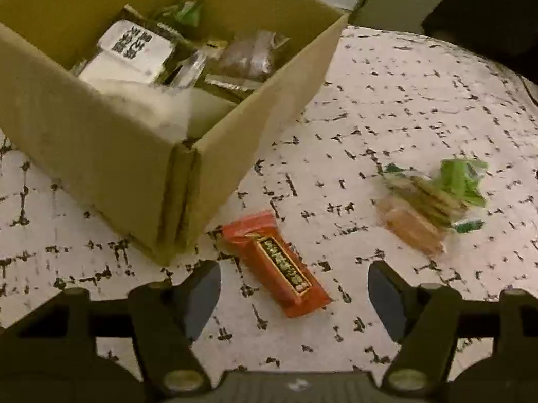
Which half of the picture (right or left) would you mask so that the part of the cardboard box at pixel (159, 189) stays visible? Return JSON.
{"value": "right"}

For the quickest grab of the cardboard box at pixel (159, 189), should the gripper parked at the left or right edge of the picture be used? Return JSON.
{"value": "left"}

